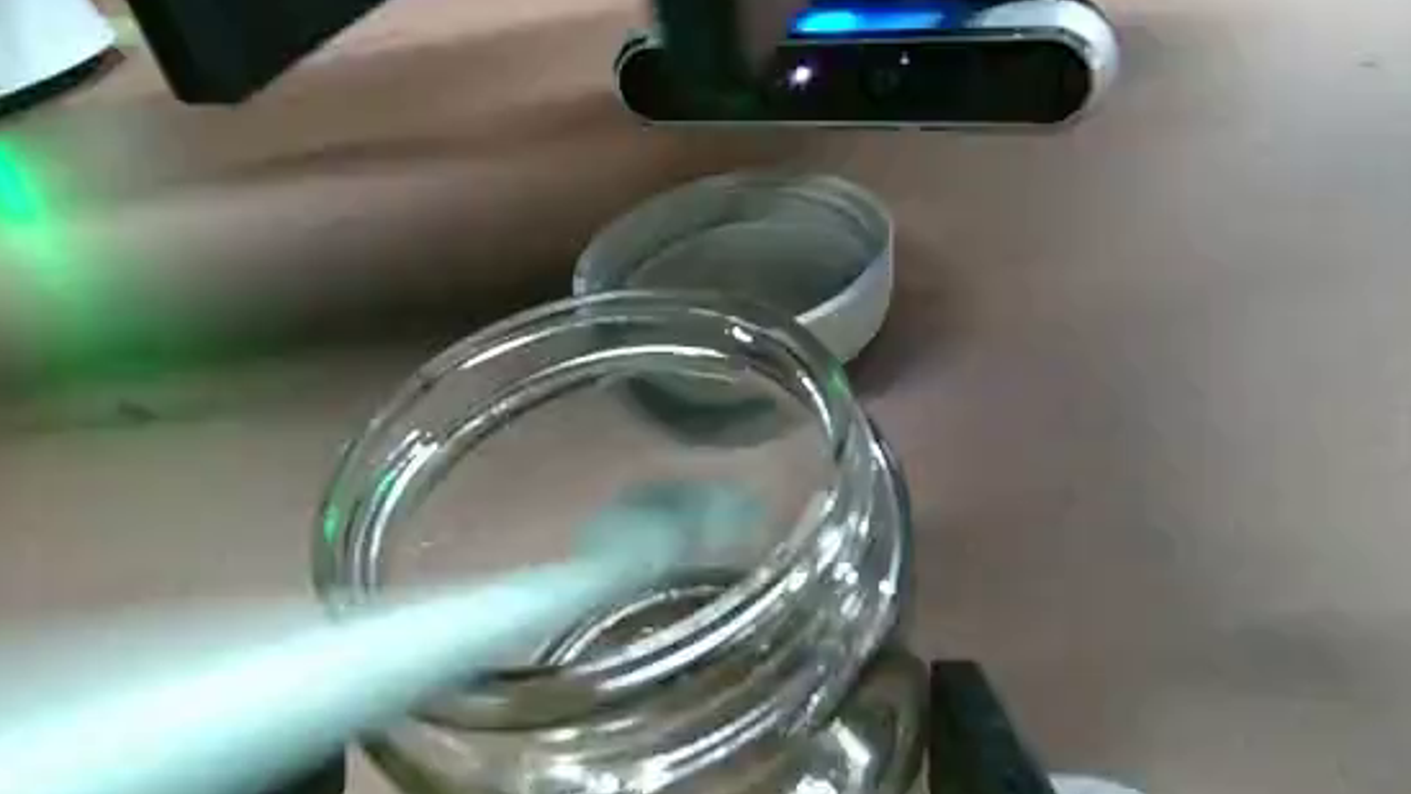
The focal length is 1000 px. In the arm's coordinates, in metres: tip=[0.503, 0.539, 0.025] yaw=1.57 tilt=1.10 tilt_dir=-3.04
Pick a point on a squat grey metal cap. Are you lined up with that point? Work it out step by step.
Squat grey metal cap: at (736, 265)
Where the gripper would land if lowered vertically: (676, 758)
Error right in the picture ≈ 0.017 m
Error up in the picture ≈ 0.142 m
Picture right, in the arm's axes = (cos(yaw), sin(yaw)) = (cos(1.57), sin(1.57)) = (0.001, 1.000)
Picture up, in the arm's axes = (-sin(yaw), cos(yaw)) = (-1.000, 0.001)
Move = error right * picture right + error up * picture up = 0.017 * (0.001, 1.000) + 0.142 * (-1.000, 0.001) = (-0.142, 0.017) m
New position = tip + move = (0.503, 0.539) + (-0.142, 0.017) = (0.361, 0.556) m
Length of the move = sqrt((-0.142)^2 + 0.017^2) = 0.143 m
Lined up (within 0.02 m)? 0.143 >= 0.02, so no
